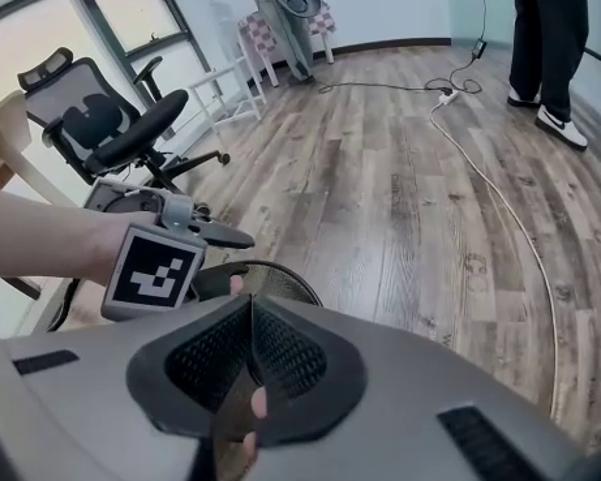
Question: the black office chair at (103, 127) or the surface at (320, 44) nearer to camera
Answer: The black office chair at (103, 127).

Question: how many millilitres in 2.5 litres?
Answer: 2500 ml.

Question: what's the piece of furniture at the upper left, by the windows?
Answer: It's an office chair with a headrest and armrests.

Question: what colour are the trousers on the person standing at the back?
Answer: Black.

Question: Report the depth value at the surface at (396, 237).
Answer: 548 millimeters.

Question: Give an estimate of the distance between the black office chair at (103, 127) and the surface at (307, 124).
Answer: 1133 millimeters.

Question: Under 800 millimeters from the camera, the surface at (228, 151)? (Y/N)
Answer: N.

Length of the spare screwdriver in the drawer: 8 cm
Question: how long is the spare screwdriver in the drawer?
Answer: The spare screwdriver is 8 cm long.

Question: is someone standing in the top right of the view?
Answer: Yes, legs and shoes visible.

